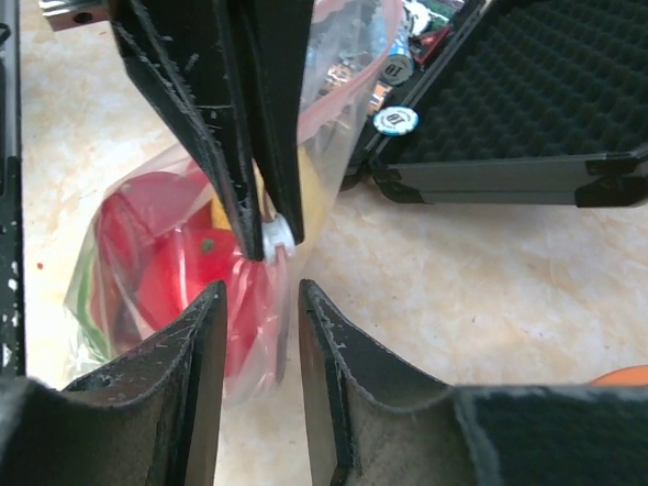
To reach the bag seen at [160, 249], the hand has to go left.
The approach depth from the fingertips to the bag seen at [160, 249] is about 6.0cm.
